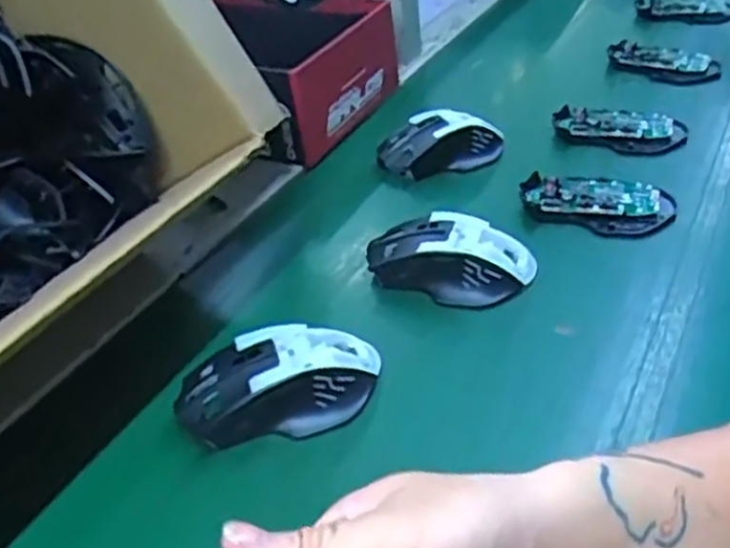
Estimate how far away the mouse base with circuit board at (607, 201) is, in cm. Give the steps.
Endpoints: (519, 198), (676, 214)
Actual size ≈ 12.2 cm
Size in pixels = √((676 - 519)² + (214 - 198)²) = 158 px
Focal length ≈ 750 px
Distance from the camera = focal length × actual size / size in pixels = 750 × 12.2 / 158 = 57.9 cm
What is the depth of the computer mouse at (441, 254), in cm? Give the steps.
Endpoints: (373, 239), (529, 285)
Actual size ≈ 11.1 cm
Size in pixels = √((529 - 373)² + (285 - 239)²) = 163 px
Distance from the camera = focal length × actual size / size in pixels = 750 × 11.1 / 163 = 51.1 cm
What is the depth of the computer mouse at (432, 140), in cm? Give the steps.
Endpoints: (375, 155), (502, 133)
Actual size ≈ 11.0 cm
Size in pixels = √((502 - 375)² + (155 - 133)²) = 129 px
Distance from the camera = focal length × actual size / size in pixels = 750 × 11.0 / 129 = 64.0 cm
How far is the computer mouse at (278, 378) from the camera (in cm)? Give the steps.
Endpoints: (177, 397), (381, 372)
Actual size ≈ 11.9 cm
Size in pixels = √((381 - 177)² + (397 - 372)²) = 206 px
Distance from the camera = focal length × actual size / size in pixels = 750 × 11.9 / 206 = 43.3 cm
